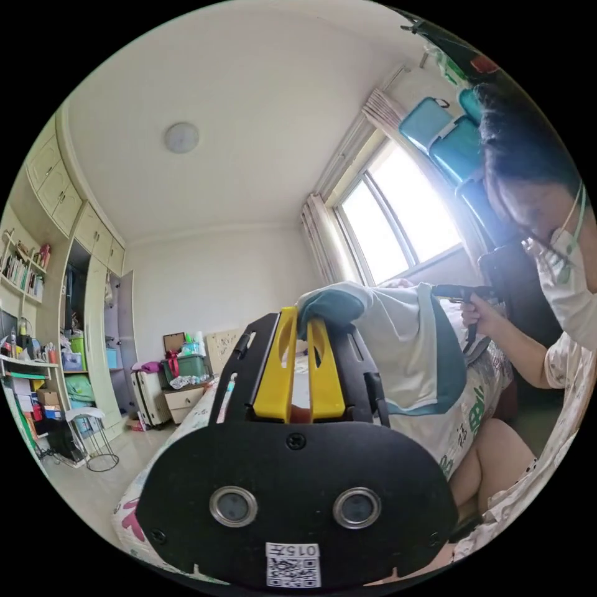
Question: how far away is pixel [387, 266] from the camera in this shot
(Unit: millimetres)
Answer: Pixel [387, 266] sits about 3739 mm away.

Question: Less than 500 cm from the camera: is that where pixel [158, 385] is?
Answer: Yes.

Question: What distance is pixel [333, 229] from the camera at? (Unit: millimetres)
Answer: Maybe 4564 mm.

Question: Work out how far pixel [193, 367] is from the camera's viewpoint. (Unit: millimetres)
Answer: It's 3316 mm away.

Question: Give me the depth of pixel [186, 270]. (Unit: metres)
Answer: It's roughly 4.43 m from the lens.

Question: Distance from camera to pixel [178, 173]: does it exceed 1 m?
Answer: Yes.

